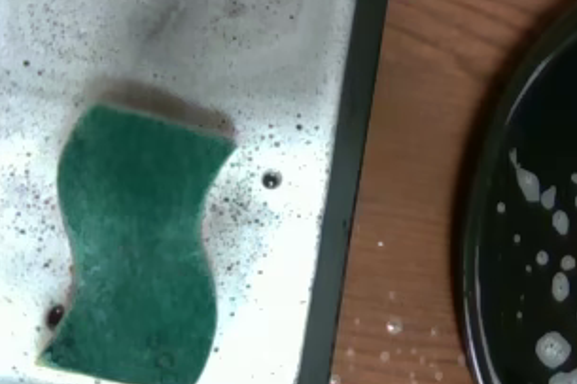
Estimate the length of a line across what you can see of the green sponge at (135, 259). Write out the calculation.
Physical size ≈ 11.2 cm
Endpoints: (123, 383), (150, 116)
Size in the image = sqrt((150 - 123)^2 + (383 - 116)^2) = 268 px
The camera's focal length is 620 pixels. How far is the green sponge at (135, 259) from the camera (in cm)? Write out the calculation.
Depth = focal length * physical size / size in the image = 620 * 11.2 / 268 = 25.9 cm
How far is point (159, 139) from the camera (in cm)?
26.0
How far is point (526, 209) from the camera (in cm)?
33.7
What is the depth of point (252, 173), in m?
0.29
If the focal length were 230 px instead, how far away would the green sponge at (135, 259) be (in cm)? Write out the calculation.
Depth = focal length * physical size / size in the image = 230 * 11.2 / 268 = 9.6 cm
